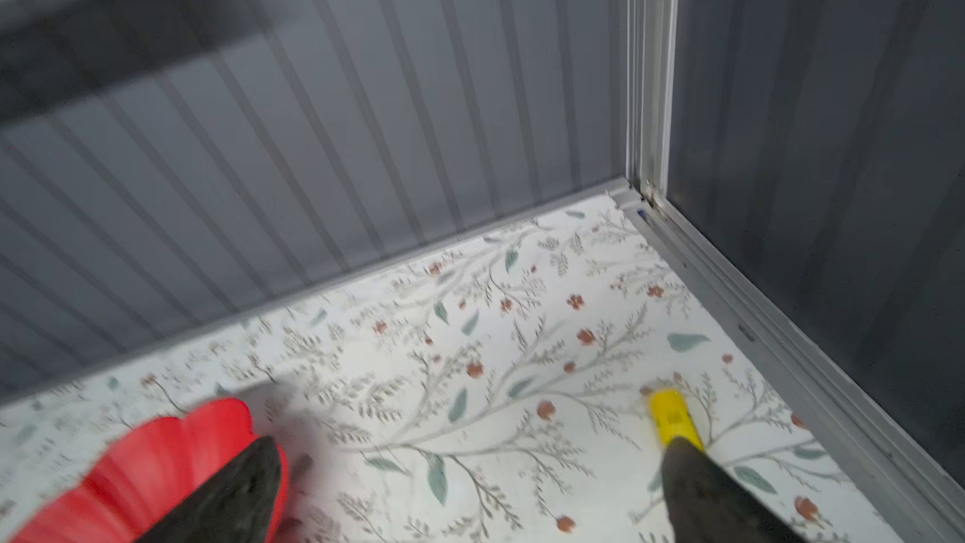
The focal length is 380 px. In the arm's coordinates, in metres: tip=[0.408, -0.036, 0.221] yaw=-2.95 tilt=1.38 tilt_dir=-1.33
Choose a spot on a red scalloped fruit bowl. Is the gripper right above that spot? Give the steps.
Red scalloped fruit bowl: pixel (159, 463)
Where the gripper would land: below the picture
Gap right in the picture: about -0.331 m
Gap up in the picture: about 0.111 m
Picture right, in the arm's axes = (cos(yaw), sin(yaw)) = (cos(-2.95), sin(-2.95)) = (-0.982, -0.190)
Picture up, in the arm's axes = (-sin(yaw), cos(yaw)) = (0.190, -0.982)
Move = gap right * picture right + gap up * picture up = -0.331 * (-0.982, -0.190) + 0.111 * (0.190, -0.982) = (0.346, -0.046) m
New position = tip + move = (0.408, -0.036) + (0.346, -0.046) = (0.754, -0.082) m
Length of the move = sqrt(0.346^2 + (-0.046)^2) = 0.349 m
Lined up (within 0.02 m)? 0.349 >= 0.02, so no
